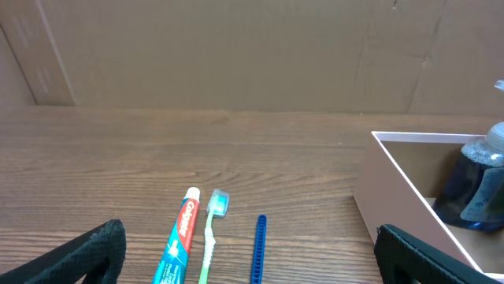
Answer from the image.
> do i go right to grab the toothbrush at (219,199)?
nope
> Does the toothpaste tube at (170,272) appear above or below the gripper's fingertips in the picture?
below
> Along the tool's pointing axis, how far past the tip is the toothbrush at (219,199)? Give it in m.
0.195 m
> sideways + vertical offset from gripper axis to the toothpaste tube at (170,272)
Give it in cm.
7.8 cm to the left and 14.6 cm down
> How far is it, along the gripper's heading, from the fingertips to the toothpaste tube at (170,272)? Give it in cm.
9.3 cm
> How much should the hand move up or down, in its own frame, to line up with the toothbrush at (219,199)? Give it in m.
0.140 m down
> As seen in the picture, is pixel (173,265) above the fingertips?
nope
